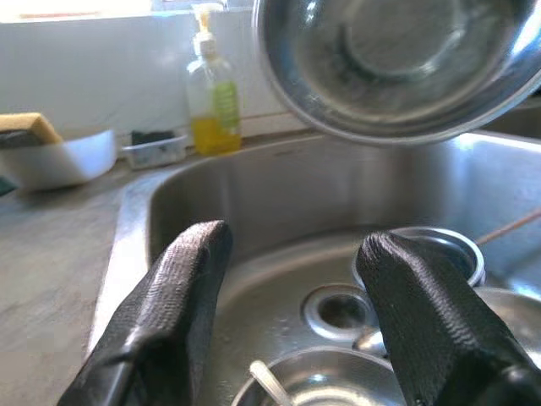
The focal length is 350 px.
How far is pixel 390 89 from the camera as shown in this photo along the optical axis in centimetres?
21.0

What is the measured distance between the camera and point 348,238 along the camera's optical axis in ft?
1.923

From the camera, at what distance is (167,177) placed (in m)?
0.411

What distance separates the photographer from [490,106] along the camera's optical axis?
170 mm

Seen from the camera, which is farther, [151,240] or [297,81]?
[151,240]

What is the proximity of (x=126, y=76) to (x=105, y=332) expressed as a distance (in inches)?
19.29

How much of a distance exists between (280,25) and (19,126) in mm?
300

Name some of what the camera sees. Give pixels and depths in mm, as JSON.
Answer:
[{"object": "drain", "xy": [340, 308], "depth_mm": 477}, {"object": "held bowl", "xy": [396, 59], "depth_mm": 212}]

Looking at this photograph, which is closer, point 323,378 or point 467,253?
point 323,378

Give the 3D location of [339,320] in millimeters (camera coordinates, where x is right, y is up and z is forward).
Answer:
(88, -160, 458)

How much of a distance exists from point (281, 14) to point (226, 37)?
331mm

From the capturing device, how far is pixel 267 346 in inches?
16.24

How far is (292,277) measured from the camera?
0.533 meters

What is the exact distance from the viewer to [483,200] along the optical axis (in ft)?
1.531

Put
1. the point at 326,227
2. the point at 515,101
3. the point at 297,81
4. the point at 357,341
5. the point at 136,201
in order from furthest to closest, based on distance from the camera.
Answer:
the point at 326,227
the point at 357,341
the point at 136,201
the point at 297,81
the point at 515,101

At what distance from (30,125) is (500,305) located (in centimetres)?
52.8

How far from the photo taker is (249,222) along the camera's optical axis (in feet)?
1.723

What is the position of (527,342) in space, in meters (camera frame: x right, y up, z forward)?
(0.258, -0.143, 0.346)
